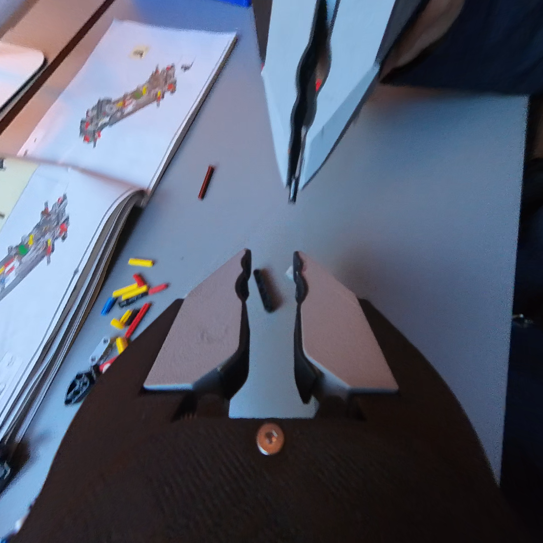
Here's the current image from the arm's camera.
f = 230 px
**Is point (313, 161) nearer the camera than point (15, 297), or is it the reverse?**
point (313, 161)

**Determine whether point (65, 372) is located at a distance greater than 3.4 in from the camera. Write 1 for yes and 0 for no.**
1

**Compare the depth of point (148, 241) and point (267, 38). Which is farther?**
Point (148, 241) is the more distant one.

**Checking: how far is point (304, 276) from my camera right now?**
Roughly 4.2 in from the viewpoint.

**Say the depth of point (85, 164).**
Roughly 10.5 in.

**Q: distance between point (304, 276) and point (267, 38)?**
That's roughly 5.1 in.

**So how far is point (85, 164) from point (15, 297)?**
Close to 6.0 in.

